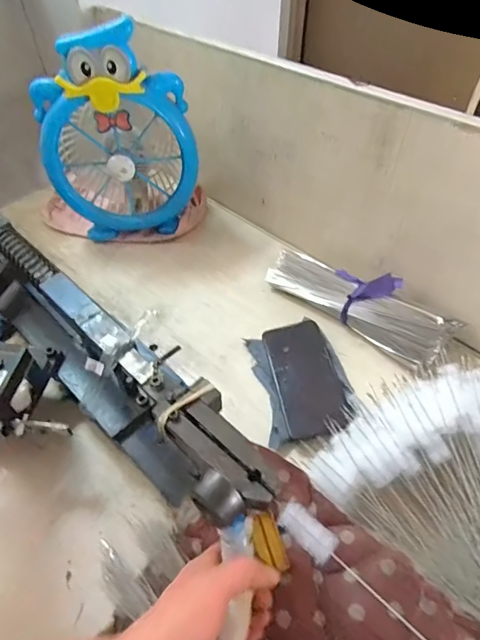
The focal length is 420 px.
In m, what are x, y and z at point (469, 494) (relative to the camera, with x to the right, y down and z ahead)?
(0.226, 0.172, 0.411)

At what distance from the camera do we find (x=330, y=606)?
33.7 cm

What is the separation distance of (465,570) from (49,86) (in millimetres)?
751

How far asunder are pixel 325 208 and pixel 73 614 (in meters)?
0.573

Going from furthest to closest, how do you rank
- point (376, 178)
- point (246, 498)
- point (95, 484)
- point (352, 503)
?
point (376, 178)
point (95, 484)
point (352, 503)
point (246, 498)

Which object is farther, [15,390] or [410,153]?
[410,153]

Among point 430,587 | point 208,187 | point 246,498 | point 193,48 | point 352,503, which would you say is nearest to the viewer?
point 246,498

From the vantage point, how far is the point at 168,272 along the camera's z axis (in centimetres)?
66.9

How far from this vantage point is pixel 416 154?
475 mm

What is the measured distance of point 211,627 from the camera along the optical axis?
0.261 metres

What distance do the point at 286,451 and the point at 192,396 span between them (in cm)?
18.7

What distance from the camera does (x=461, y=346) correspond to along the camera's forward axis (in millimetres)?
556

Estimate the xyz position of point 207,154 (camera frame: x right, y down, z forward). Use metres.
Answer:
(-0.057, -0.294, 0.741)

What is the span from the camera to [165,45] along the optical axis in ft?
2.047

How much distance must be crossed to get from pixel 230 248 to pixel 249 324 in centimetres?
16.3

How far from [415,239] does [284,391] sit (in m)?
0.259

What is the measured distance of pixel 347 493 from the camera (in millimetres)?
404

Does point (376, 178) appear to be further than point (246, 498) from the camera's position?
Yes

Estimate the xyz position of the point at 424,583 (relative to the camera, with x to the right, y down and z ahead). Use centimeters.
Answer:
(15.4, 21.9, 34.8)

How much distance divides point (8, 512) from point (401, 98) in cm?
62.8

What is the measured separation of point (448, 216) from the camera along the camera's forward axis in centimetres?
49.9

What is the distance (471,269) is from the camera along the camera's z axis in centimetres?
51.2
